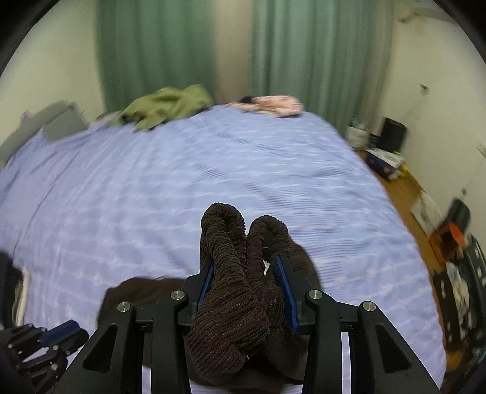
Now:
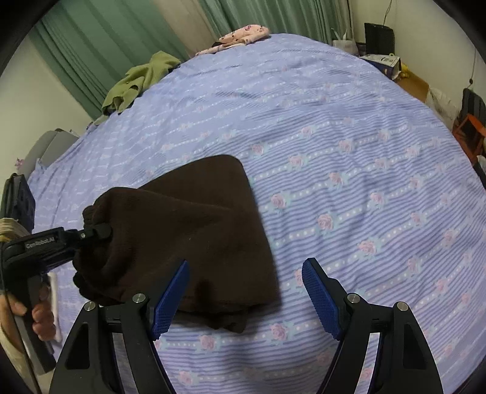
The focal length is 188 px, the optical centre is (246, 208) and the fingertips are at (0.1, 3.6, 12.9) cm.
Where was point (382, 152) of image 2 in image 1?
[364, 288]
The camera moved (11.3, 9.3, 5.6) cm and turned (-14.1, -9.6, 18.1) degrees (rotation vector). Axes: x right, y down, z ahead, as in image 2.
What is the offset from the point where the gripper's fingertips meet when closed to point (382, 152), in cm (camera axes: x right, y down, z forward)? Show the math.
In image 1: (364, 288)
Lens distortion: too large to triangulate
Estimated depth ≈ 22.1 cm
Right of the camera ≈ 20.8 cm
Down from the camera ≈ -8.5 cm
From the fingertips = (right, down, depth) − fingertips = (20.8, -8.5, 22.1) − (0.1, 3.6, 12.9) = (20.7, -12.1, 9.2) cm
Would closing now pinch that exact spot? no
